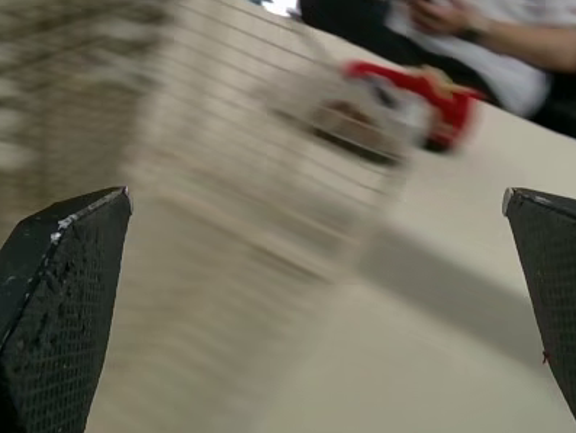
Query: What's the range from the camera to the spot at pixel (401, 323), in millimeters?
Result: 384 millimeters
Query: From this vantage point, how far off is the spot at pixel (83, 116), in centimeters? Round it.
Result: 28 centimeters
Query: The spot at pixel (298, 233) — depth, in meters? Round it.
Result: 0.43 meters
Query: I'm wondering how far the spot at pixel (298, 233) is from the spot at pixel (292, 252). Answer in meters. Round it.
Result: 0.02 meters
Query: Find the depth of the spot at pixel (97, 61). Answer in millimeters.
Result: 267 millimeters
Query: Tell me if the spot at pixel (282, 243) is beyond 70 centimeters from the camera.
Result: No
